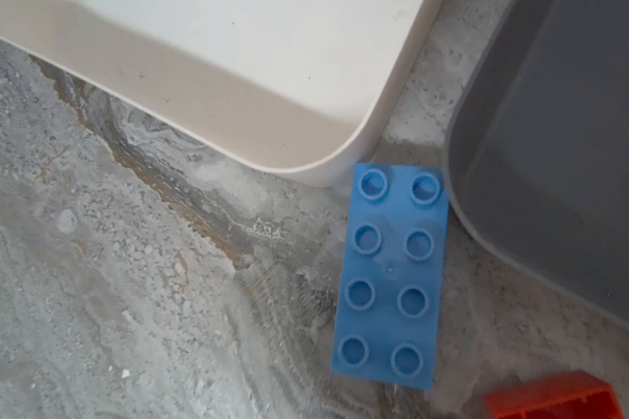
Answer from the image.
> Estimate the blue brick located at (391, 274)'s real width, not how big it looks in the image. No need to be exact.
31 millimeters
